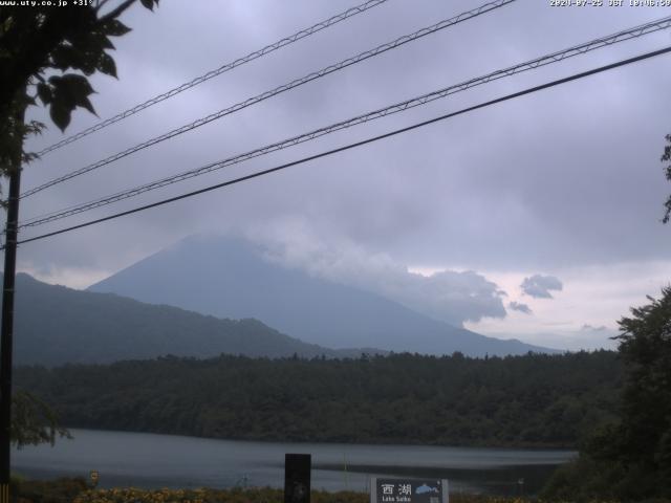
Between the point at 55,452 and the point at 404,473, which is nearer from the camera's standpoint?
the point at 404,473

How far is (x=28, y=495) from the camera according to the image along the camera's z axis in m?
17.3

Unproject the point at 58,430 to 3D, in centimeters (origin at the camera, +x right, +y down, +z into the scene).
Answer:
(-617, 398, 1839)

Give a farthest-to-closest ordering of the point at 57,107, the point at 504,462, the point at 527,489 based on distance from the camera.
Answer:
1. the point at 504,462
2. the point at 527,489
3. the point at 57,107

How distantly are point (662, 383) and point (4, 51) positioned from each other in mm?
22195

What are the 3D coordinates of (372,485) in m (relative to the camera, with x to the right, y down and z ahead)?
(0.46, 2.92, 10.29)

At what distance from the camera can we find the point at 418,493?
10195 millimetres

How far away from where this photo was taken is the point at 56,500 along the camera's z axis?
1739 centimetres

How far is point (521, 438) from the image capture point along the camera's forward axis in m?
79.2

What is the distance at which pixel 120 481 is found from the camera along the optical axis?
3703 centimetres

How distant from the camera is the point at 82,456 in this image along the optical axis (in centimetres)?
5988

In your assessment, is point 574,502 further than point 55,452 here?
No

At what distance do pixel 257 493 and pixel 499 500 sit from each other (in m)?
5.28

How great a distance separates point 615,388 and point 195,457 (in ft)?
118

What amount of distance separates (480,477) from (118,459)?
89.3ft

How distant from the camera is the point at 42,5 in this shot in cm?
306

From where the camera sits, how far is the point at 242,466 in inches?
1999

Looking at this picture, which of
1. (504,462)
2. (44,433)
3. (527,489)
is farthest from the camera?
(504,462)

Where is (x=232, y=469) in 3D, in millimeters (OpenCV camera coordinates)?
(-6009, 12719, 48062)

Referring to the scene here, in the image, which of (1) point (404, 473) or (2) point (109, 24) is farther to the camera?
(1) point (404, 473)

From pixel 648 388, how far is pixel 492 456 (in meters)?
45.3

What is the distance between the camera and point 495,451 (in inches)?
2987

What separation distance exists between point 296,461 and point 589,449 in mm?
18813
